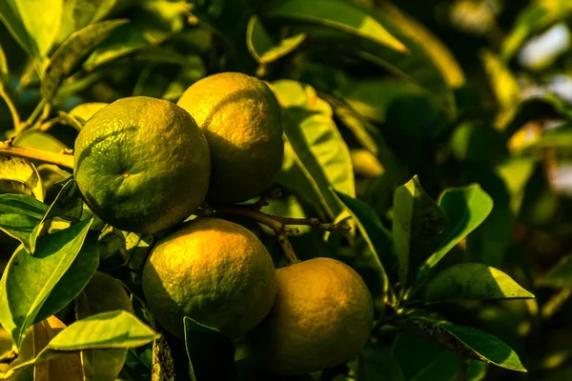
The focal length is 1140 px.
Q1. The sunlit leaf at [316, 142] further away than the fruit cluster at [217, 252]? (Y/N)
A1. Y

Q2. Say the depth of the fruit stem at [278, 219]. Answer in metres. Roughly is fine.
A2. 0.55 m

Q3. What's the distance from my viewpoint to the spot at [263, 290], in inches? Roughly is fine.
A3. 20 in

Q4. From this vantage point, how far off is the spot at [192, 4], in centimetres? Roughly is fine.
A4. 67 cm

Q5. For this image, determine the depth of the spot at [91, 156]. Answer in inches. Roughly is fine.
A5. 19 in

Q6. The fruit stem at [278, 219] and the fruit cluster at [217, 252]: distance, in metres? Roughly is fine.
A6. 0.06 m

